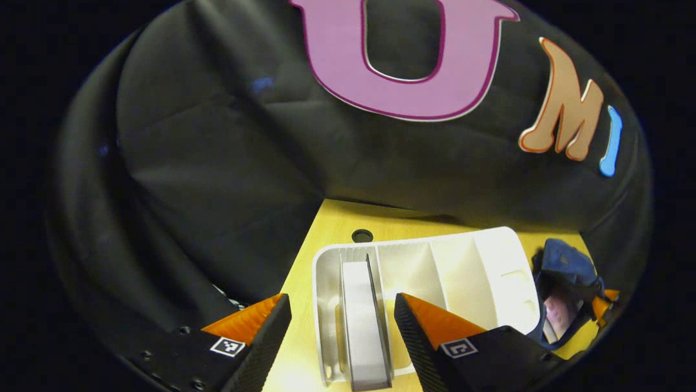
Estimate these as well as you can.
Input: Could you estimate how far point <222, 153> is from the camera?
(a) 20 centimeters
(b) 51 centimeters
(c) 32 centimeters
Output: c
Input: I want to know how far point <320, 97> is from point <222, 153>.
(a) 21 centimeters
(b) 12 centimeters
Output: a
Input: How much distance separates the camera from point <496, 205>?
(a) 41 centimeters
(b) 85 centimeters
(c) 20 centimeters
(d) 174 centimeters
Output: a
Input: Depth reading at point <479, 149>?
(a) 57 centimeters
(b) 31 centimeters
Output: b
Input: what is distance of point <320, 97> to the camera
(a) 29 centimeters
(b) 13 centimeters
Output: a
Input: How far is point <256, 69> from point <422, 258>?
(a) 68 centimeters
(b) 43 centimeters
Output: b
Input: Please estimate how far point <205, 85> lies from point <479, 149>.
(a) 49 centimeters
(b) 95 centimeters
Output: a
Input: How far from the camera would you say point <256, 69> is?
(a) 40 centimeters
(b) 25 centimeters
(c) 9 centimeters
(d) 15 centimeters
Output: b
